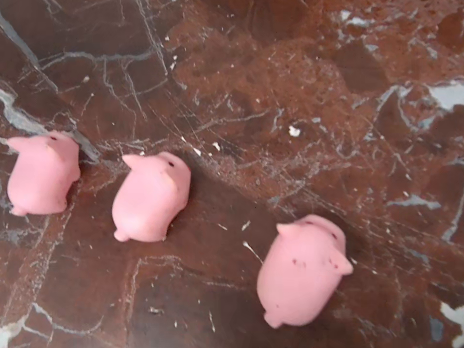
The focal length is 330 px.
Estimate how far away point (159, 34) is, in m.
0.212
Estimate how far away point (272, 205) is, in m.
0.168
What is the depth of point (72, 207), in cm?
19.3
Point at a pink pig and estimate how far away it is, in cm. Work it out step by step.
Position in the image: (303, 268)
Endpoints: (257, 282), (347, 259)
Size in the image = √((347 - 257)² + (282 - 259)²) = 93 px
Physical size ≈ 3.7 cm
Distance from the camera = focal length × physical size / size in the image = 330 × 3.7 / 93 = 13.1 cm
